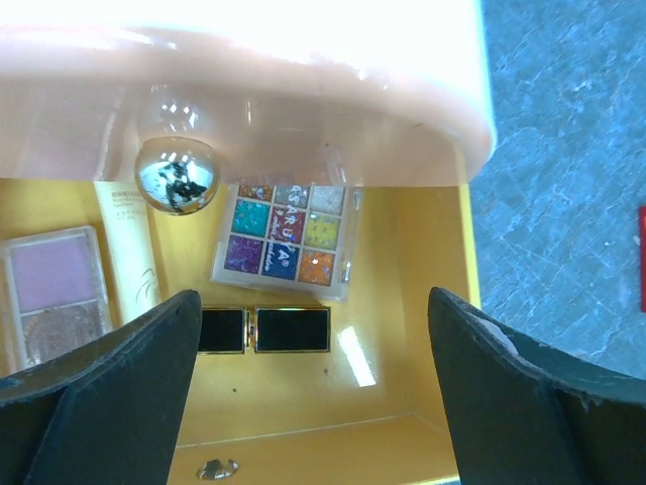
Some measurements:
How far does the camera sit from the organiser located at (187,81), in millimetres? A rough figure will do.
=> 88
depth from camera for the surface at (505,164)
Use millimetres. A rough figure will do.
=> 375
If I'm looking through this camera, how far away is the yellow drawer located at (413,243), in millimetres? A rough figure will do.
=> 223
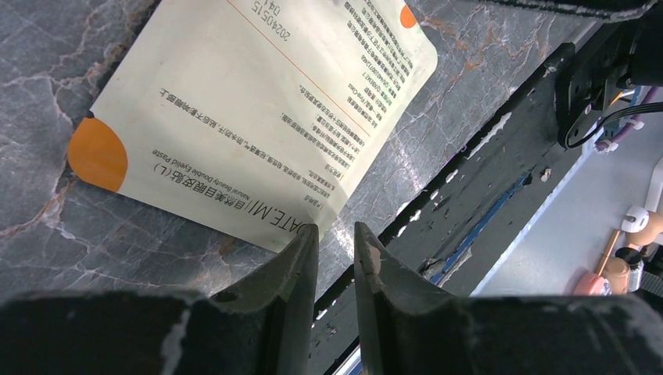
How far does the camera sit from the surface at (307,329), in millimetres? A rough figure will do.
=> 121
depth from camera for the surface at (406,51)
Use millimetres. A rough figure will do.
=> 147
If I'm looking through this camera, how far away is the cream packet located at (249,117), in millimetres? A rough figure will do.
=> 115
